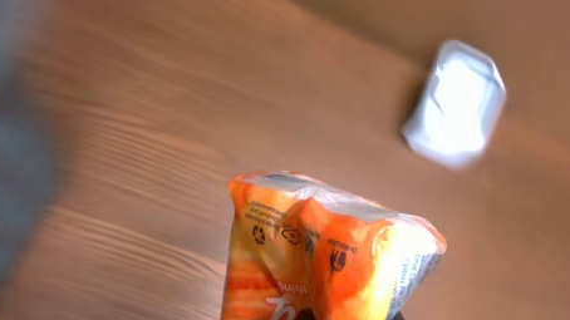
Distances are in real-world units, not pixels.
- How far do you reckon the spot at (50, 79) is from the spot at (432, 102)? Reply in plain English.
- The segment joining the spot at (50, 79) and the spot at (432, 102) has a length of 45.0 cm.
- Tell me how far into the scene the spot at (50, 79) sits, measured from the camera. Reply in plain English.
- In camera coordinates, the spot at (50, 79) has a depth of 48.9 cm.
- Depth estimate for the spot at (108, 151), please. Reply in plain English.
- The spot at (108, 151) has a depth from the camera of 47.4 cm.
- From where this photo was taken, how far away is the spot at (365, 158)? Reply in plain English.
- From where the picture was taken, the spot at (365, 158) is about 53.8 cm away.
- Camera-to-spot at (220, 132) range? Reply in plain English.
- From where the picture was taken, the spot at (220, 132) is about 50.9 cm away.
- Please estimate how far the spot at (148, 305) lies from the spot at (220, 132). Reply in plain English.
- The 3D distance between the spot at (148, 305) and the spot at (220, 132) comes to 21.1 cm.
- Guess how far the spot at (148, 305) is from the lens. Reply in plain English.
- The distance between the lens and the spot at (148, 305) is 42.8 cm.
- What is the depth value of the spot at (252, 284)? Reply in plain English.
- The spot at (252, 284) appears at a camera distance of 10.9 cm.
